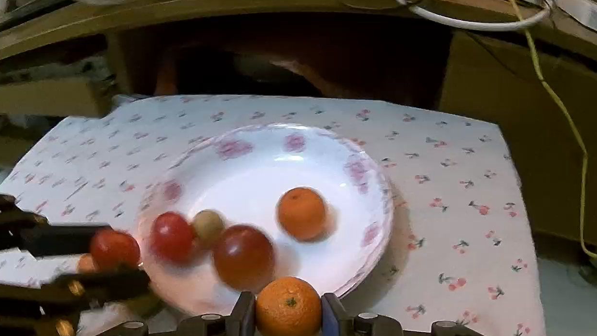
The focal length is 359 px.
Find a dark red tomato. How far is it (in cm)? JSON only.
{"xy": [243, 258], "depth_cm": 20.8}
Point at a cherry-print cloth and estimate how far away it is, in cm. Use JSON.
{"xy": [457, 213], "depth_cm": 26.3}
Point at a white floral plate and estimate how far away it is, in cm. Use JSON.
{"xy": [249, 174], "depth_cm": 30.1}
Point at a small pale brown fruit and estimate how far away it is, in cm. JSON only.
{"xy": [208, 225], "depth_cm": 24.5}
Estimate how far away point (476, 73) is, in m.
0.310
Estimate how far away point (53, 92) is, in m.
0.418
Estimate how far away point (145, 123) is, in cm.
39.2
